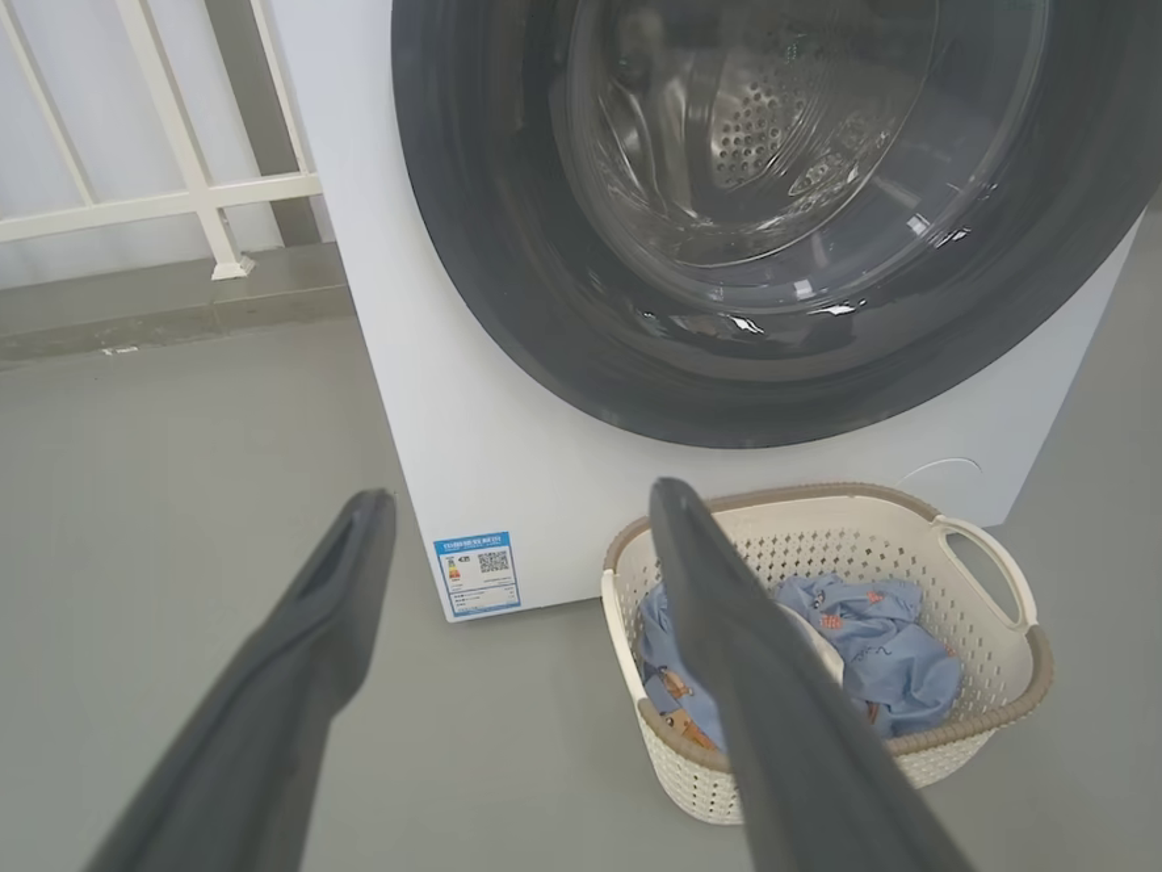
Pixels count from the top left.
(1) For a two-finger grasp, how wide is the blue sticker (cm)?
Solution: Roughly 6.1 centimeters.
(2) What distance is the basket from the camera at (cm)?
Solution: Roughly 55.5 centimeters.
